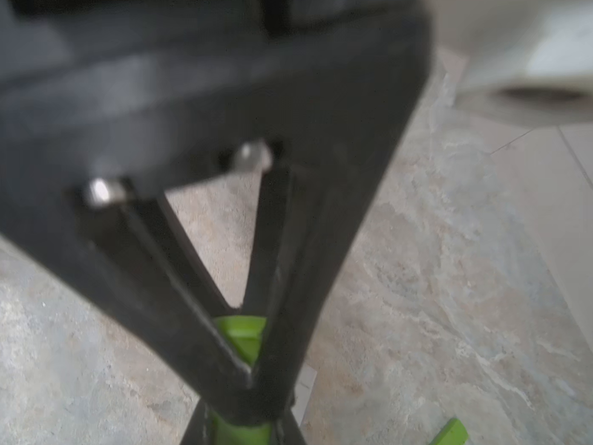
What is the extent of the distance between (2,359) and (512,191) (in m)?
0.658

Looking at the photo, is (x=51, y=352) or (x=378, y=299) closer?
(x=51, y=352)

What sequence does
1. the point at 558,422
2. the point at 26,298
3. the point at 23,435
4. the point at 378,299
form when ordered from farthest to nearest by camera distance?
1. the point at 558,422
2. the point at 378,299
3. the point at 26,298
4. the point at 23,435

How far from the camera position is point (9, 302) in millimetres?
186

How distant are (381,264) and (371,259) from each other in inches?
0.56

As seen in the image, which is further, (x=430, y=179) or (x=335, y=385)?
(x=430, y=179)

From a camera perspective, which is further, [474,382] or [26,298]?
[474,382]

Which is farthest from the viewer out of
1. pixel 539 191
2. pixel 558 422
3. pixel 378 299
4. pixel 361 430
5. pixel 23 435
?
pixel 539 191

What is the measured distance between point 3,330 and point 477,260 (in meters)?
0.529

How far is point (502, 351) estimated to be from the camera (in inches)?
15.70

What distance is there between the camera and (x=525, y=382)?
0.398m

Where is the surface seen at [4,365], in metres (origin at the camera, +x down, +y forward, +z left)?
(0.100, 0.172, 0.220)

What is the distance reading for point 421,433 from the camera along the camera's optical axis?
310 millimetres

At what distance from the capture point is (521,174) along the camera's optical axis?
19.90 inches

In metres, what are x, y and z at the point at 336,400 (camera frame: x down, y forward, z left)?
(0.162, 0.281, -0.036)

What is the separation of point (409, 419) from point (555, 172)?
1.229ft

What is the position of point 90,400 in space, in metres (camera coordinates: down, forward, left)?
(0.130, 0.190, 0.161)

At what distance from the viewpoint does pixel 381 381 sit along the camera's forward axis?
310 mm

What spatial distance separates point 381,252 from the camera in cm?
37.1

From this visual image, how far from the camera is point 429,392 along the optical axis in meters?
0.331

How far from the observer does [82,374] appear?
0.633ft

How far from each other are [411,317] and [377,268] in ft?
0.208

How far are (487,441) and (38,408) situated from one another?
1.438 ft
